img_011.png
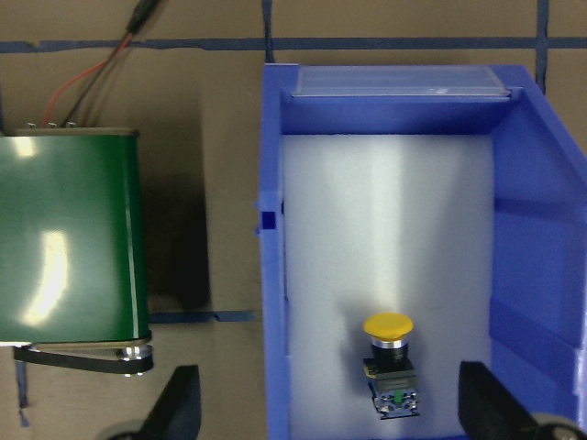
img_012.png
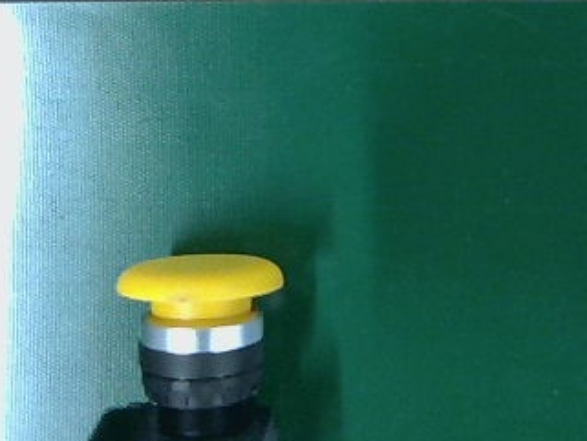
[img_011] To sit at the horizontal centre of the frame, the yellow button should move left.
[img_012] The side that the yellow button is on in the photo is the left.
